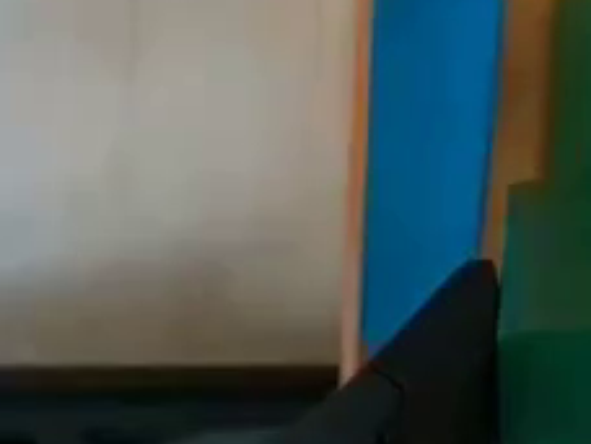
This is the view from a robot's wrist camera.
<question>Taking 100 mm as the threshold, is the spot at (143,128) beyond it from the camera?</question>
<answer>Yes</answer>
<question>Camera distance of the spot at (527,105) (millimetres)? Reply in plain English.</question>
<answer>The depth is 156 mm.</answer>
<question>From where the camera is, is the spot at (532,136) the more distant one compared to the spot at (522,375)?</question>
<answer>Yes</answer>
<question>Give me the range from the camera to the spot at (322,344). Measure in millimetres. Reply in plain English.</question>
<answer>The depth is 174 mm.</answer>
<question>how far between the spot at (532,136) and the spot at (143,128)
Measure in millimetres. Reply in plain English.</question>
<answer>Roughly 71 mm in a straight line.</answer>
